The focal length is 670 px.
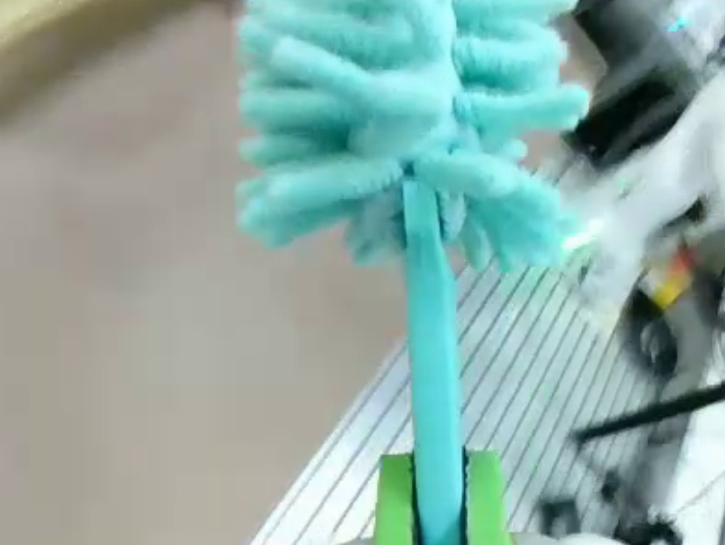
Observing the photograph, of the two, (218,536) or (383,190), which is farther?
(218,536)

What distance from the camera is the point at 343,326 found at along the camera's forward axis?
662 mm

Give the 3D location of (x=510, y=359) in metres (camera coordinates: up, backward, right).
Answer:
(-0.128, -0.961, 0.218)

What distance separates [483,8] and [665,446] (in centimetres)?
101.2

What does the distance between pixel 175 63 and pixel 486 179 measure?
601mm

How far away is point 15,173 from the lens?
533 millimetres

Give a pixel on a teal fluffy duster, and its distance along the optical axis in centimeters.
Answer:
(396, 59), 13.1 centimeters

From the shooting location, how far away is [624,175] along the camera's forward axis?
1000mm

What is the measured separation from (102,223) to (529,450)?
2.161 feet

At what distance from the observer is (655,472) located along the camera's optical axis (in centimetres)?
93.2

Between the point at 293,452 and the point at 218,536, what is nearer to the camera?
the point at 218,536

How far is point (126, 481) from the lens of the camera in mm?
500

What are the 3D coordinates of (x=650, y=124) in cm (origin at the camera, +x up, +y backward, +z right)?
(62.4, -249.5, 114.9)

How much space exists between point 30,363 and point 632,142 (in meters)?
2.492

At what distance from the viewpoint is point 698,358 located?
3.764ft

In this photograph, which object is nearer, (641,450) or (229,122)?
(229,122)

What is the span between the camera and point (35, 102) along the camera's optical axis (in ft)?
1.846

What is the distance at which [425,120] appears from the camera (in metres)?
0.132
